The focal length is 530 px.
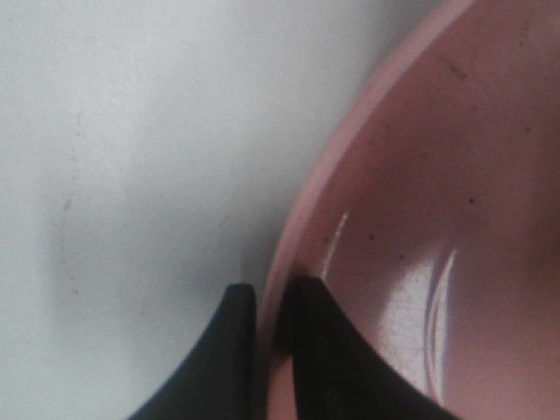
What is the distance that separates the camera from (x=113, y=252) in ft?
0.394

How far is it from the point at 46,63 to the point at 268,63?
4.6cm

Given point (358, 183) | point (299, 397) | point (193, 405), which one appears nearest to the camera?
point (193, 405)

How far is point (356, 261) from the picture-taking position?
0.123 metres

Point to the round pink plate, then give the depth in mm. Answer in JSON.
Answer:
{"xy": [454, 212], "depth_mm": 121}

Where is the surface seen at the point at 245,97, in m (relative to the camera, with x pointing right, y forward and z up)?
(-0.007, 0.111, 0.024)

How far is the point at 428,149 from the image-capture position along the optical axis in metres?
0.116

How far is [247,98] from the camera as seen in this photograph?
111 millimetres

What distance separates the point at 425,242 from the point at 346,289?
2.1 centimetres

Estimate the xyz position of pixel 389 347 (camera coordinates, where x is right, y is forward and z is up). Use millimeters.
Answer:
(25, 128, -32)

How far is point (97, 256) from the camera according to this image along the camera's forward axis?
12.0cm

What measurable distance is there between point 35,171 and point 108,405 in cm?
5.9

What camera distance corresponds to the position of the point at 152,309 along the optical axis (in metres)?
0.124

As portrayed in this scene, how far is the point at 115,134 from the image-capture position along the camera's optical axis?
0.369ft

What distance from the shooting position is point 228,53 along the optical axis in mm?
108

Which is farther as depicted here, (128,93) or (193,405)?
(128,93)

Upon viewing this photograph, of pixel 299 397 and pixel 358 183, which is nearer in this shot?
pixel 299 397

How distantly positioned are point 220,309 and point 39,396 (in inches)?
2.38
